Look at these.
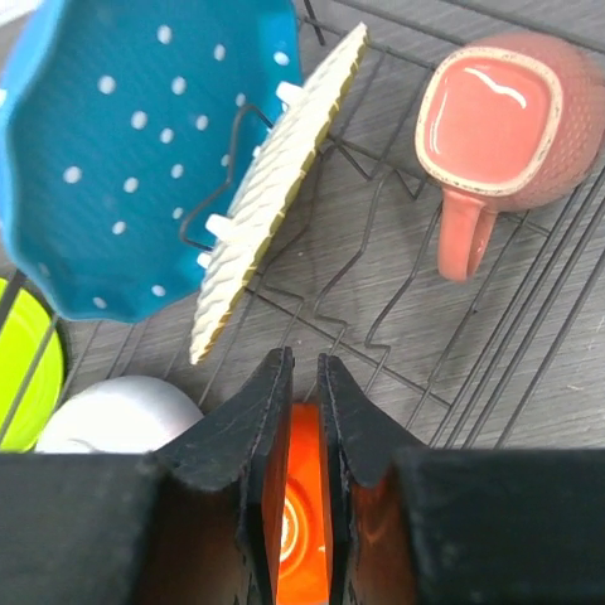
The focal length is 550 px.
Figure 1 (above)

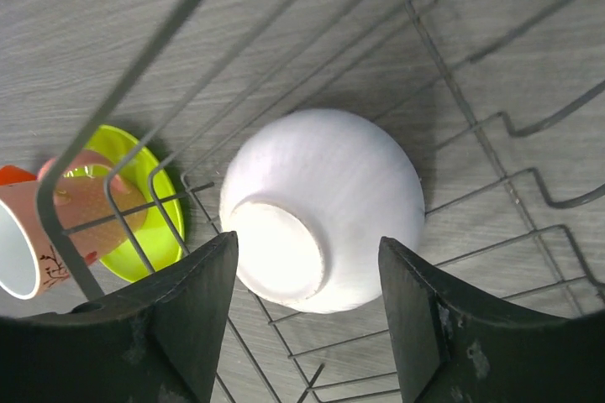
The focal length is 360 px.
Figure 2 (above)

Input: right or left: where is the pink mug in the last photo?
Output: left
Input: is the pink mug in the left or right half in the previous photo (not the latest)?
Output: right
